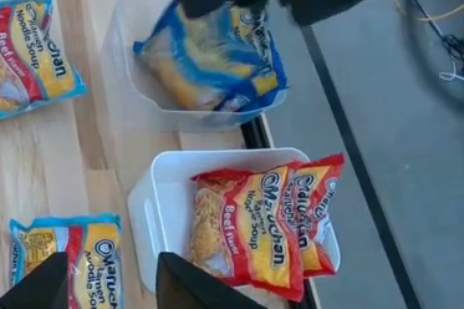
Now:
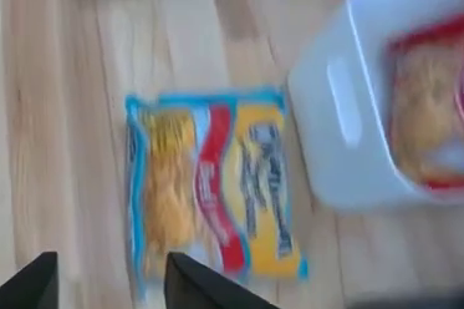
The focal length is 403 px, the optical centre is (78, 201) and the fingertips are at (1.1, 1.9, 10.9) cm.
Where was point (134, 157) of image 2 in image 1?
[16, 263]
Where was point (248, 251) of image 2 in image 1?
out of view
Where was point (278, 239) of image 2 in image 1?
out of view
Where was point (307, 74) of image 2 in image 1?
[136, 203]
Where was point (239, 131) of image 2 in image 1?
[88, 246]
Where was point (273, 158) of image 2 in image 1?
[110, 265]
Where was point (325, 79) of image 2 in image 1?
[143, 209]
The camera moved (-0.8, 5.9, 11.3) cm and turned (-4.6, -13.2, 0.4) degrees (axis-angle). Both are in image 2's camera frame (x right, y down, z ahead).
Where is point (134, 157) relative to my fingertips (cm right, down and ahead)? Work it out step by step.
Same point in image 1: (16, 263)
Lens distortion: small
With the camera's turn undone = (16, 263) rotated by (4.6, 13.2, -0.4) degrees = (110, 230)
Parallax in y = 230 - 157 = 73 px
Pixels from centre = 230 - 201 = 29 px
Depth = (focal length * move down - pixels from centre * move ahead) / parallax = (403 * 5.9 - 29 * 11.3) / 73 = (2377.7 - 327.7) / 73 = 2050 / 73 = 28.1 cm
Right of the camera = (x - centre x) * depth / focal length = (134 - 78) * 28.1 / 403 = 3.9 cm
Down from the camera = (y - centre y) * depth / focal length = (157 - 201) * 28.1 / 403 = -3.1 cm
From the fingertips = (right, down, depth) - fingertips = (3.9, -3.1, 28.1) - (1.1, 1.9, 10.9) = (2.8, -5.0, 17.2) cm
Between the fingers? no
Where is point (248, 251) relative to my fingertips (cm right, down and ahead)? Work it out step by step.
Same point in image 1: out of view, so can't triangulate
Depth by eye: about 25.4 cm
Right of the camera = (x - centre x) * depth / focal length = (248 - 78) * 25.4 / 403 = 10.7 cm
Down from the camera = (y - centre y) * depth / focal length = (251 - 201) * 25.4 / 403 = 3.2 cm
From the fingertips = (right, down, depth) - fingertips = (10.7, 3.2, 25.4) - (1.1, 1.9, 10.9) = (9.6, 1.3, 14.5) cm
Between the fingers? no
